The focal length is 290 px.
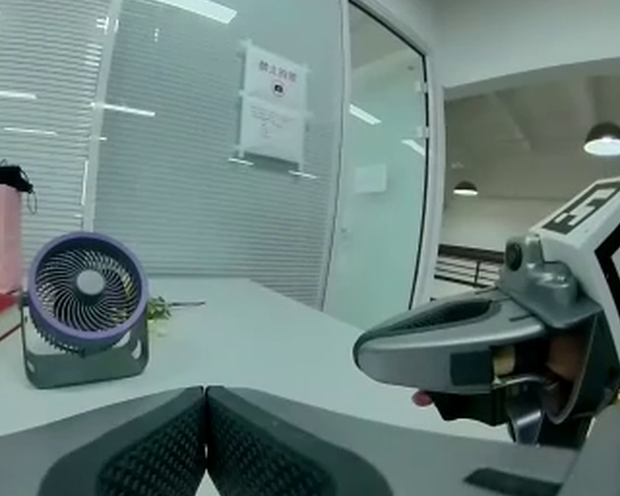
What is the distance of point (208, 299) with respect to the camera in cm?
78.0

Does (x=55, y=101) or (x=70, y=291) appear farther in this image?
(x=55, y=101)

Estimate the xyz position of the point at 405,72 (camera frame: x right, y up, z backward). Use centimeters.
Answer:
(74.1, 120.9, -199.8)

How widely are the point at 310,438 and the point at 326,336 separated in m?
0.60

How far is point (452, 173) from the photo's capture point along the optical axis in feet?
10.97

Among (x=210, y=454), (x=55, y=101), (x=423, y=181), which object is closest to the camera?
(x=210, y=454)

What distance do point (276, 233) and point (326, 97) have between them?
0.73 meters

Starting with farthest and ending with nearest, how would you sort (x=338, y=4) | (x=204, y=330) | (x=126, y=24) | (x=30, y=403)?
1. (x=338, y=4)
2. (x=126, y=24)
3. (x=204, y=330)
4. (x=30, y=403)

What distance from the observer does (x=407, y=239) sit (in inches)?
84.27

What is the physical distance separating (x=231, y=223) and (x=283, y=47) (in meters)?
0.85

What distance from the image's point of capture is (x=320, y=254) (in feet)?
4.87

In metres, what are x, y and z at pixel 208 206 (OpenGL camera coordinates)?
(-0.374, 0.161, -1.052)

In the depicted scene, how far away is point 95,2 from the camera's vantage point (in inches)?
25.76

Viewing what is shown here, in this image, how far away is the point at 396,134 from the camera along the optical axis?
1.94 metres

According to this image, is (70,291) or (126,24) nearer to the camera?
(70,291)

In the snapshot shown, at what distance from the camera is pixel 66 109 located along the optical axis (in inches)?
25.87

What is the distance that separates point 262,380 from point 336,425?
0.36m

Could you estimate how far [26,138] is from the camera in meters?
0.58

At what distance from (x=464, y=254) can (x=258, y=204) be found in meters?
2.33

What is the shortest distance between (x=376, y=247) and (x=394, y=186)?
1.338 ft

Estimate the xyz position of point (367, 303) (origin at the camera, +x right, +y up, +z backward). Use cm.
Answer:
(36.8, -34.5, -193.1)

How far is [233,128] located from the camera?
1085 mm
